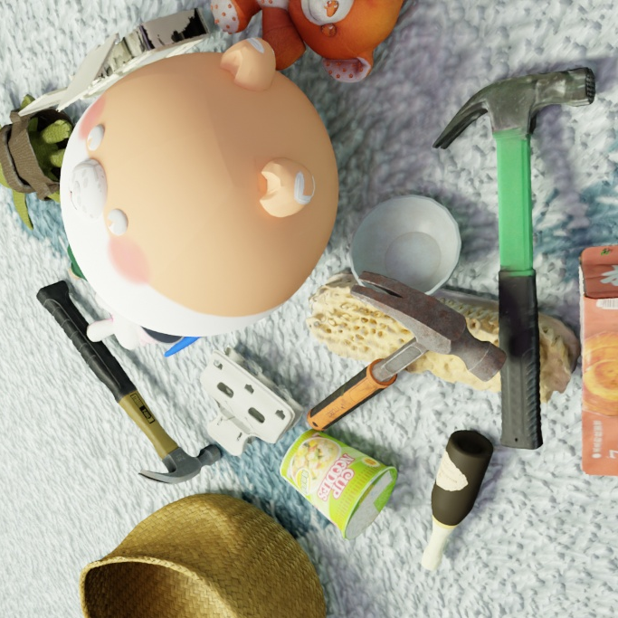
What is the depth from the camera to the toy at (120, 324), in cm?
109.6
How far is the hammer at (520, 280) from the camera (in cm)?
72.0
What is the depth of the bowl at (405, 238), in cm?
79.9
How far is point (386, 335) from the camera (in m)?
0.796
